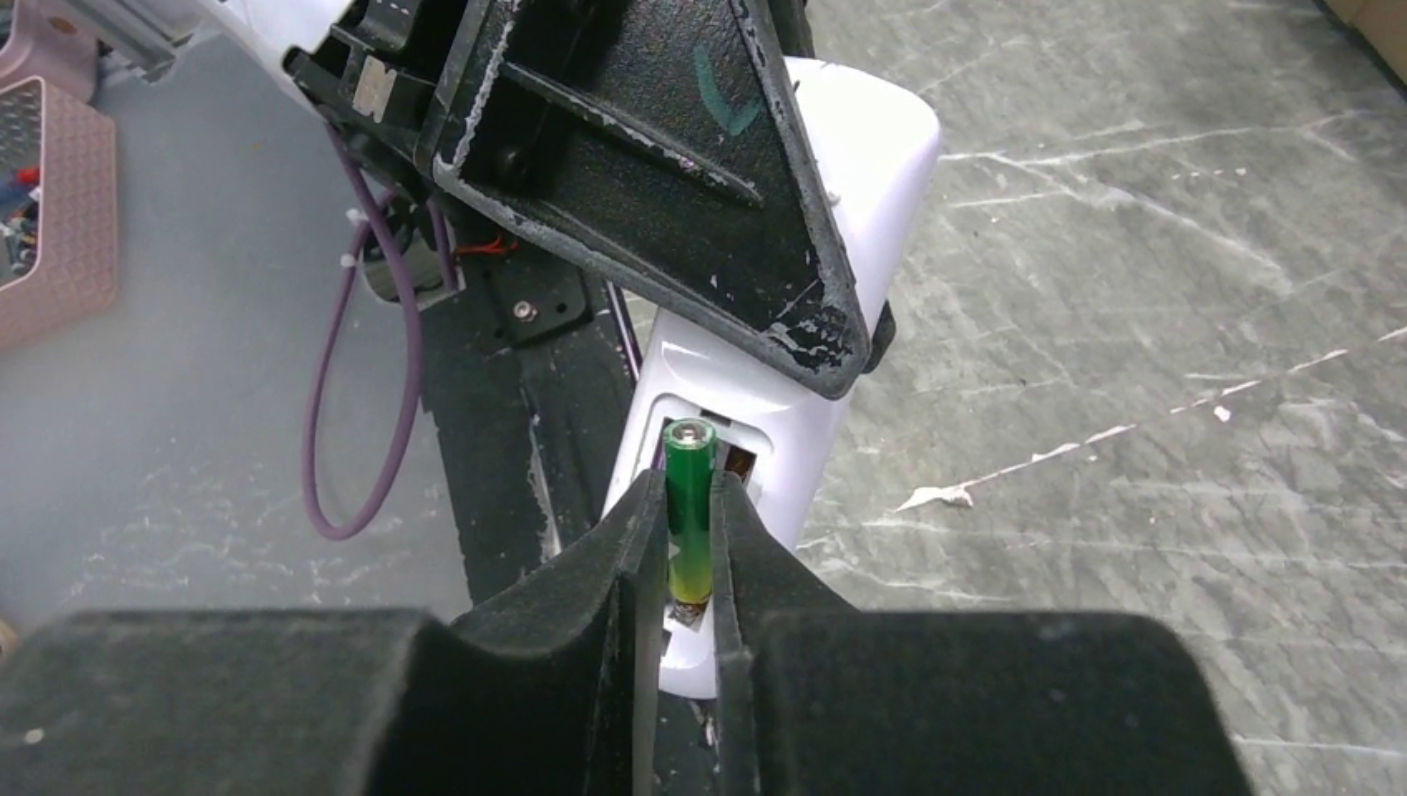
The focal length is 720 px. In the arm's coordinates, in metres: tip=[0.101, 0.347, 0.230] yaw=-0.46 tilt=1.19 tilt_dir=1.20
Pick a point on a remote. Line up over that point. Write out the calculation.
Remote: pixel (823, 415)
Spot straight below the gripper: (809, 565)
Error right in the picture: about 0.029 m
Error up in the picture: about 0.012 m
Picture right, in the arm's axes = (cos(yaw), sin(yaw)) = (cos(-0.46), sin(-0.46)) = (0.896, -0.444)
Picture up, in the arm's axes = (-sin(yaw), cos(yaw)) = (0.444, 0.896)
Move = error right * picture right + error up * picture up = 0.029 * (0.896, -0.444) + 0.012 * (0.444, 0.896) = (0.031, -0.002) m
Target = tip + move = (0.101, 0.347) + (0.031, -0.002) = (0.132, 0.345) m
Distance to move = sqrt(0.031^2 + (-0.002)^2) = 0.031 m
Lined up to begin with (within 0.02 m)? 0.031 >= 0.02, so no
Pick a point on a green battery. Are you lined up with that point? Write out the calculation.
Green battery: pixel (691, 499)
Spot straight below the gripper: (809, 565)
Error right in the picture: about 0.004 m
Error up in the picture: about -0.005 m, after correcting for the viewing angle (in raw pixels, the point is above the landing spot)
Picture right, in the arm's axes = (cos(yaw), sin(yaw)) = (cos(-0.46), sin(-0.46)) = (0.896, -0.444)
Picture up, in the arm's axes = (-sin(yaw), cos(yaw)) = (0.444, 0.896)
Move = error right * picture right + error up * picture up = 0.004 * (0.896, -0.444) + (-0.005) * (0.444, 0.896) = (0.001, -0.006) m
Target = tip + move = (0.101, 0.347) + (0.001, -0.006) = (0.102, 0.341) m
Distance to move = sqrt(0.001^2 + (-0.006)^2) = 0.006 m
Lined up (within 0.02 m)? 0.006 < 0.02, so yes
